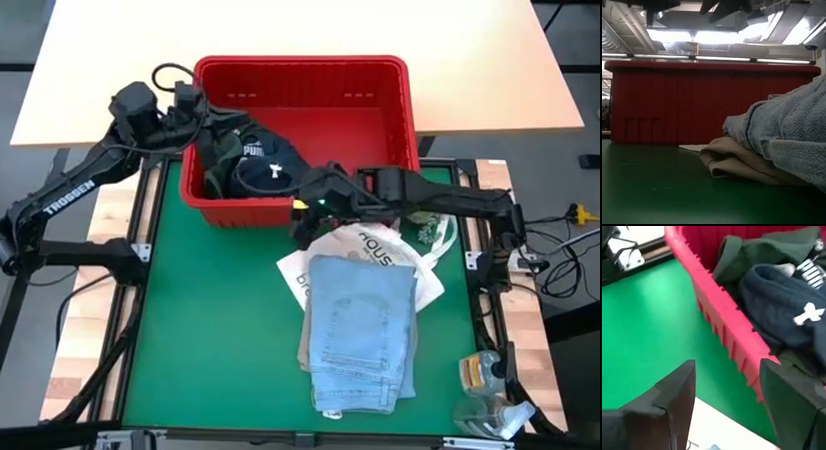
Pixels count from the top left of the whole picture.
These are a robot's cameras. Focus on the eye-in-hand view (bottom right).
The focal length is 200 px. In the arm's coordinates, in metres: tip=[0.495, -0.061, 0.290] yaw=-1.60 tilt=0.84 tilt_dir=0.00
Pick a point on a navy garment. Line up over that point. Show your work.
Navy garment: at (801, 307)
Spot straight below the gripper: (719, 421)
Gap right in the image ≈ 0.130 m
Gap up in the image ≈ 0.154 m
Image right, in the arm's axes = (cos(yaw), sin(yaw)) = (cos(-1.60), sin(-1.60)) = (-0.029, -1.000)
Image up, in the arm's axes = (-sin(yaw), cos(yaw)) = (1.000, -0.029)
Move = gap right × image right + gap up × image up = 0.130 × (-0.029, -1.000) + 0.154 × (1.000, -0.029) = (0.150, -0.134) m
Target = tip + move = (0.495, -0.061) + (0.150, -0.134) = (0.645, -0.195) m
Length of the move = √(0.150² + (-0.134)²) = 0.201 m
Already lined up (within 0.02 m)? 0.201 ≥ 0.02, so no
